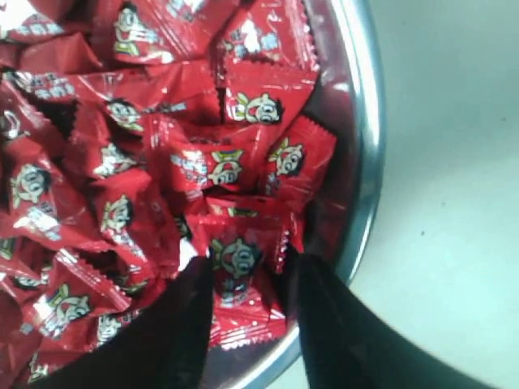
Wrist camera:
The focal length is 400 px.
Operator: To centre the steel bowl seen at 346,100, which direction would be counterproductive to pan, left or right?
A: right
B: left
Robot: B
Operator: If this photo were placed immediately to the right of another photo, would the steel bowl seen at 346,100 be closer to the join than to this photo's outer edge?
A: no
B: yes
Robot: A
